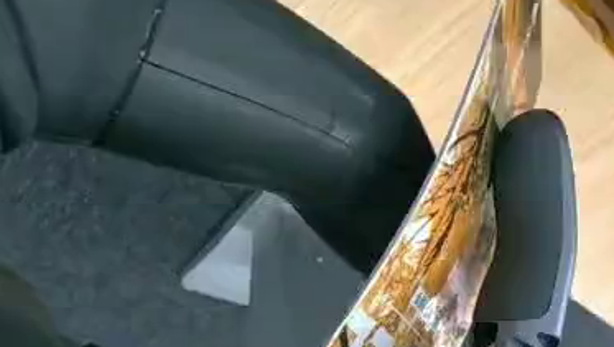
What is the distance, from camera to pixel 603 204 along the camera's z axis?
0.454 m

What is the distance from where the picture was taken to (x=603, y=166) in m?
0.428

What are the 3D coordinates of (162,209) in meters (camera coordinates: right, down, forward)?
(-0.259, 0.071, 1.407)

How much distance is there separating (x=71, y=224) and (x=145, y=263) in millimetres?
170

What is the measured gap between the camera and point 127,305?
1.560 meters

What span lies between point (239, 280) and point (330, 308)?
0.295 metres

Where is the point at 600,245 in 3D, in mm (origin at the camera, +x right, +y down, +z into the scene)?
(209, 50, 483)

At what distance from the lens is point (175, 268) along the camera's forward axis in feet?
4.990

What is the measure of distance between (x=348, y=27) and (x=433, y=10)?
4.0 centimetres

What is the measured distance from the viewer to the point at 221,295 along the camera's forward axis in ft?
5.107

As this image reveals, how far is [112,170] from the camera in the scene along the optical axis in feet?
4.341

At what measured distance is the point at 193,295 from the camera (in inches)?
62.44

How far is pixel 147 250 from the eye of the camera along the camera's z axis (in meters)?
1.467

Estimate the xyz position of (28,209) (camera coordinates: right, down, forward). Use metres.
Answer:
(-0.465, 0.068, 1.346)

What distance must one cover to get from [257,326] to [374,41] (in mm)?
1079

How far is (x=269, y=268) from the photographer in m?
1.380
